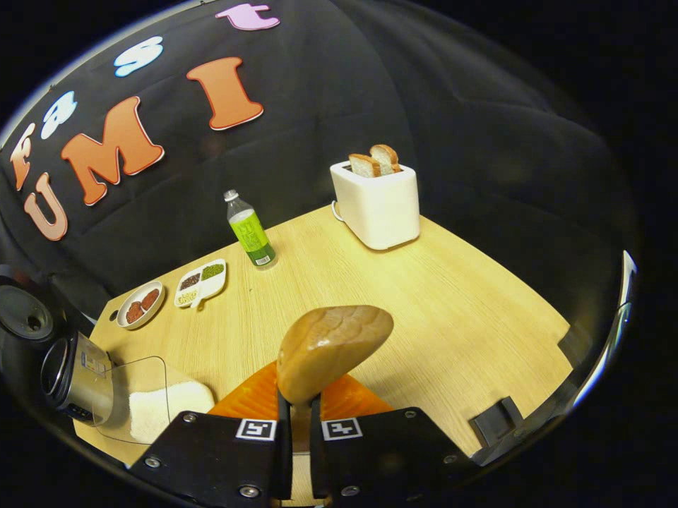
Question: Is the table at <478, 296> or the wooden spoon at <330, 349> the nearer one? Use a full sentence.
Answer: Looking at the table at <478, 296> and the wooden spoon at <330, 349>, the camera sits closer to the wooden spoon.

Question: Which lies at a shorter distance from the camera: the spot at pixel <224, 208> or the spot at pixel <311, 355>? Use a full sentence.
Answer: Weighing the spot at pixel <224, 208> against the spot at pixel <311, 355> for camera distance, the nearer is the spot at pixel <311, 355>.

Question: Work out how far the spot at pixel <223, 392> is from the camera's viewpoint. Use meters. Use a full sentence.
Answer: From the viewpoint of this photo, the spot at pixel <223, 392> is 0.241 m away.

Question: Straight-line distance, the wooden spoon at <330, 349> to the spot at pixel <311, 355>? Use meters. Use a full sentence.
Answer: A string stretched from the wooden spoon at <330, 349> to the spot at pixel <311, 355> would measure 0.007 m.

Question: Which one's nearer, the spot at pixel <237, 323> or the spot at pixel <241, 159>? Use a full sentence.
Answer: Checking the spot at pixel <237, 323> against the spot at pixel <241, 159>, the one with less depth is the spot at pixel <237, 323>.

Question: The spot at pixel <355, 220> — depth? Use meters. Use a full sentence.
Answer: The camera sees the spot at pixel <355, 220> at a depth of 0.478 m.

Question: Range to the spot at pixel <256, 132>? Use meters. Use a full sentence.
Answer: In this image, the depth of the spot at pixel <256, 132> is roughly 0.544 m.

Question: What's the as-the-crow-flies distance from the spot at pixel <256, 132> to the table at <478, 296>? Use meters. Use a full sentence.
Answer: The spot at pixel <256, 132> and the table at <478, 296> sit about 0.701 m from each other.

